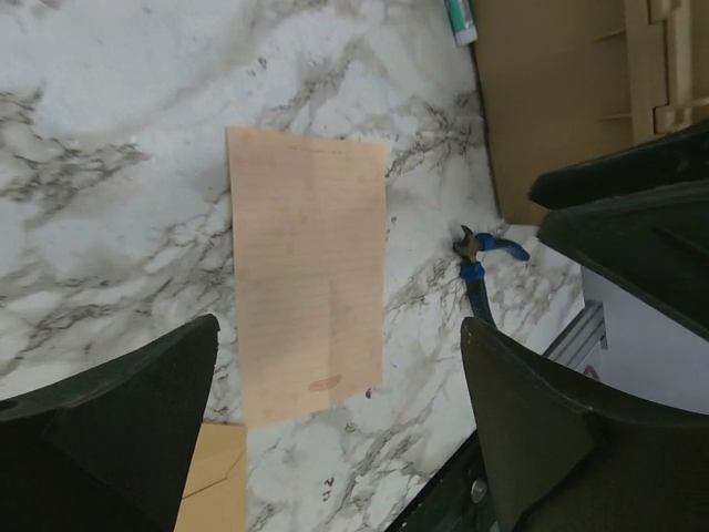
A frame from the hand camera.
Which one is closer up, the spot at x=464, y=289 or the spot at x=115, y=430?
The spot at x=115, y=430.
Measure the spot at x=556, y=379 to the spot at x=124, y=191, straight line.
24.4 centimeters.
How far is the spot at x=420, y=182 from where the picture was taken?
41.3 centimeters.
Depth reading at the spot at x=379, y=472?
40.4 centimeters.
